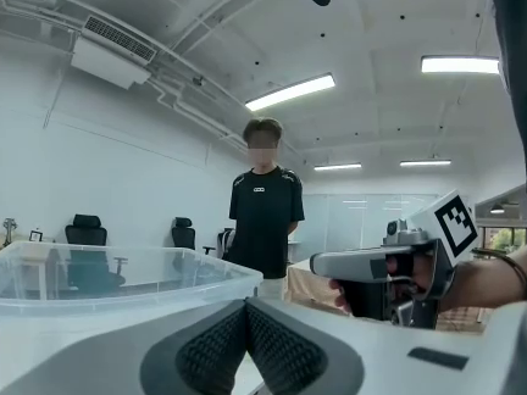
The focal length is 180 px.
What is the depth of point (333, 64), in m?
2.267
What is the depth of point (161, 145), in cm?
275.8
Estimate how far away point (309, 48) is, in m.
2.064
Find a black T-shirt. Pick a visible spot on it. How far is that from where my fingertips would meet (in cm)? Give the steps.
Where the fingertips would meet: pixel (257, 291), depth ~ 11.0 cm
Black T-shirt: pixel (265, 201), depth ~ 109.2 cm
Forward = object depth - fingertip depth = 109.2 - 11.0 = 98.2 cm
Right of the fingertips ~ 11.4 cm
Down from the fingertips ~ -8.6 cm
Straight-line distance = sqrt(forward**2 + right**2 + down**2) = sqrt(98.2**2 + 11.4**2 + (-8.6)**2) = 99.2 cm
